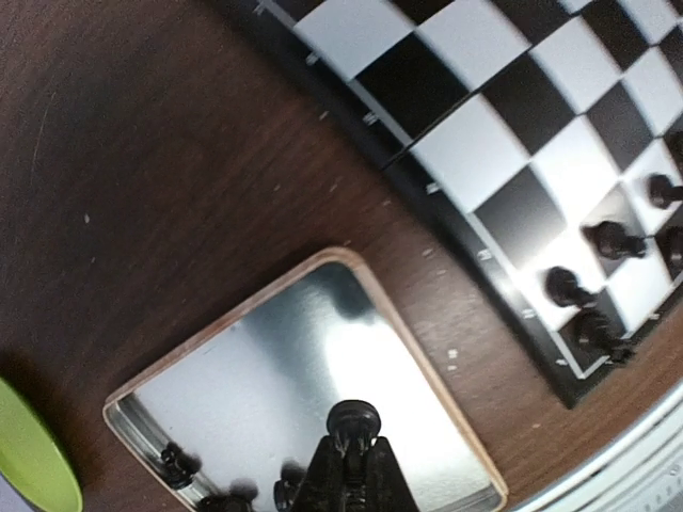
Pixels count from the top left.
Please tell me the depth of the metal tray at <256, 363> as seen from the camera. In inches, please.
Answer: The metal tray at <256, 363> sits about 6.2 in away.
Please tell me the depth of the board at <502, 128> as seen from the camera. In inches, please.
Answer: The board at <502, 128> sits about 4.6 in away.
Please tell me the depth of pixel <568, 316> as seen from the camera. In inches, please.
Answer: Pixel <568, 316> sits about 5.1 in away.
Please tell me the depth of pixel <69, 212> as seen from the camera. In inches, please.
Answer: Pixel <69, 212> sits about 5.9 in away.
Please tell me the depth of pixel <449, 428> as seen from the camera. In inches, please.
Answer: Pixel <449, 428> sits about 6.3 in away.
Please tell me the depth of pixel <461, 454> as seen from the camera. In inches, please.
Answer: Pixel <461, 454> sits about 6.4 in away.
